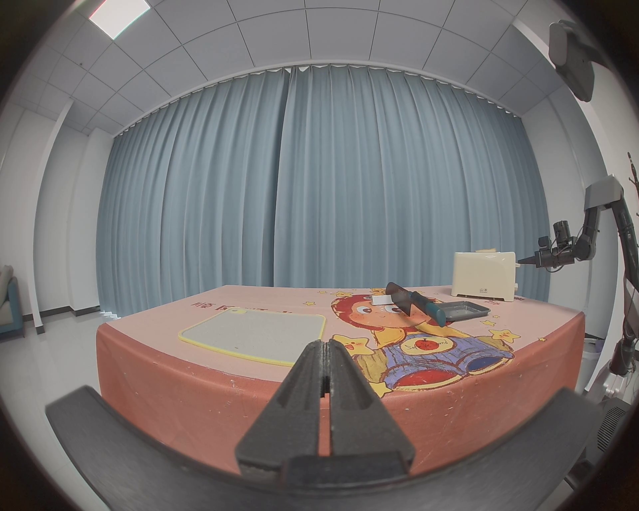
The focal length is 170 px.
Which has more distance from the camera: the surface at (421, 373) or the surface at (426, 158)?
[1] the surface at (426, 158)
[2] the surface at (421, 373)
1
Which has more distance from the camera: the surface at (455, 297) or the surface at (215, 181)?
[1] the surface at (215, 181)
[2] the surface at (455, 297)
1
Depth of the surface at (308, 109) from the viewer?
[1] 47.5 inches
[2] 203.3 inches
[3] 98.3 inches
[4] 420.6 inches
1
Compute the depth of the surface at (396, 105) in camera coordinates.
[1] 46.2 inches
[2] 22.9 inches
1
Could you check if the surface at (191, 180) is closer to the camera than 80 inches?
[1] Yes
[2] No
1
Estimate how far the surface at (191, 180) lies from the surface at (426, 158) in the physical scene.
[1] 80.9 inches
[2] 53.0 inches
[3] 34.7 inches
1
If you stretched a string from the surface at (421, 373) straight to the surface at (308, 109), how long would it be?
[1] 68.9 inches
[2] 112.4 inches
1
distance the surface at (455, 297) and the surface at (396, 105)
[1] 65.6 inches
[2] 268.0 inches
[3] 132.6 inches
1
